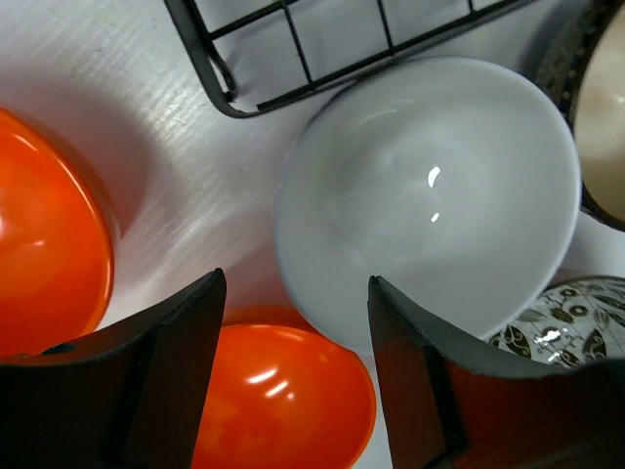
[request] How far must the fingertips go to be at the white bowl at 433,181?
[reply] approx 10.0 cm
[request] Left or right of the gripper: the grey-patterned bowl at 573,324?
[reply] I'm going with right.
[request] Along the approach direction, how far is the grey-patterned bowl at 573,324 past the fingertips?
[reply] 2.5 cm forward.
